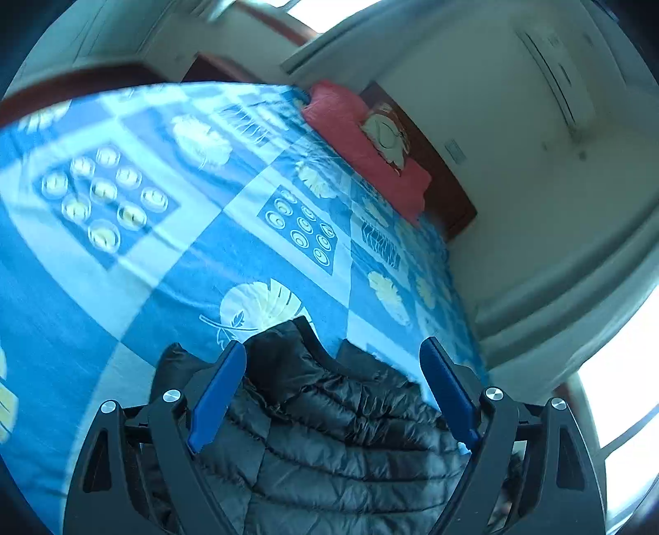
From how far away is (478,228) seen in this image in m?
1.490

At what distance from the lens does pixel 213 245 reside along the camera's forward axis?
0.872 feet

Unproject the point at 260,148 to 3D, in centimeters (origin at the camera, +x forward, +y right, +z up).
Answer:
(48.4, -15.6, 27.5)

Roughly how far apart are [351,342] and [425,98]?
1500 mm

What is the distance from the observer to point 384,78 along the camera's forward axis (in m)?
1.110

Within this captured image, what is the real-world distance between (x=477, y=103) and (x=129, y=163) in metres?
1.752

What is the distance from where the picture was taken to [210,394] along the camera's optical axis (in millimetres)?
72

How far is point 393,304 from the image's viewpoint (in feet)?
1.768

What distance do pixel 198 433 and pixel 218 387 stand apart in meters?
0.023

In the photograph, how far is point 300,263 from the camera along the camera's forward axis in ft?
1.226

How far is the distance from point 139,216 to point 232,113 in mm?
433

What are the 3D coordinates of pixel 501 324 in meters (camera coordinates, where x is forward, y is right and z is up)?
(0.879, 0.720, -0.212)

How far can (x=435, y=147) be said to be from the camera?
1.338 m

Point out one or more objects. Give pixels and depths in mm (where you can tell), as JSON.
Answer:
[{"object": "blue patterned bed", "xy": [198, 264], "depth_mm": 236}, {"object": "black quilted puffer jacket", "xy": [342, 428]}, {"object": "dark wooden headboard", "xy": [445, 194], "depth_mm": 1471}]

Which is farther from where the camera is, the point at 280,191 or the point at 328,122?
the point at 328,122

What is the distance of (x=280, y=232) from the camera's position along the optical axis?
0.379 metres

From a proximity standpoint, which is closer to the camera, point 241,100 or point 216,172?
point 216,172

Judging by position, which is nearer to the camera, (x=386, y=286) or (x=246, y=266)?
(x=246, y=266)
